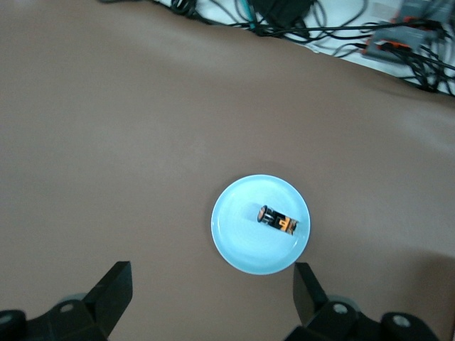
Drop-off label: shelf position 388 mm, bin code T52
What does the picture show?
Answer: It shows a robot gripper's view of a battery resting on a light blue plate, with a tangle of cables in the background.
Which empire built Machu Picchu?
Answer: The Inca Empire
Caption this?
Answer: Battery on a light blue plate
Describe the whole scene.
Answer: A small black and orange battery lies on a round light blue plate, which sits on a plain brownish surface. Two dark gripper fingers reach in from the bottom corners. Tangled black cables and some grey and black equipment are visible along the top right.
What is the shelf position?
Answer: 388 mm
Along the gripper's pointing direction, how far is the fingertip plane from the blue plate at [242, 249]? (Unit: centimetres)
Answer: roughly 35.0 cm
